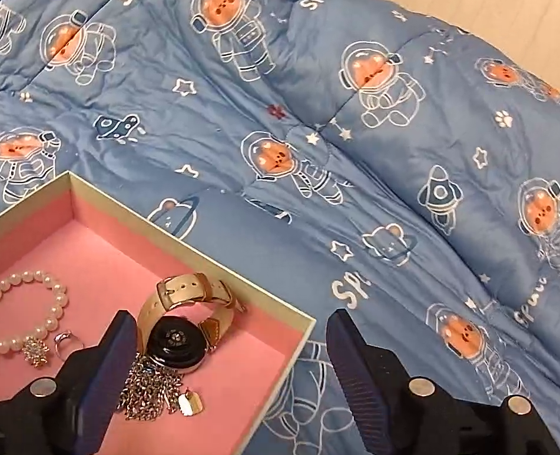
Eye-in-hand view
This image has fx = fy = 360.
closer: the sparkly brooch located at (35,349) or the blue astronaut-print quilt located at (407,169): the sparkly brooch
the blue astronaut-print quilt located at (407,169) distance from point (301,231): 0.135 m
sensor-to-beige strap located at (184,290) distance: 0.175 m
